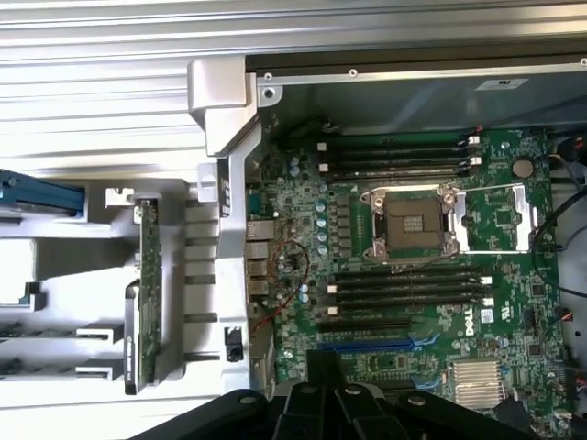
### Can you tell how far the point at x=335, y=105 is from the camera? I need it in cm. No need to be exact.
About 28 cm.

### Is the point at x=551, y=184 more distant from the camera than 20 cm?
Yes.

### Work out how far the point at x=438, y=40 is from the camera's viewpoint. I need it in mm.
380 mm.

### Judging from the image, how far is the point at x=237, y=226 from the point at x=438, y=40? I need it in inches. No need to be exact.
It comes to 12 in.

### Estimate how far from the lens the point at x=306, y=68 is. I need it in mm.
I'd estimate 212 mm.

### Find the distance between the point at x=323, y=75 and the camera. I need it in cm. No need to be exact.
21 cm or so.

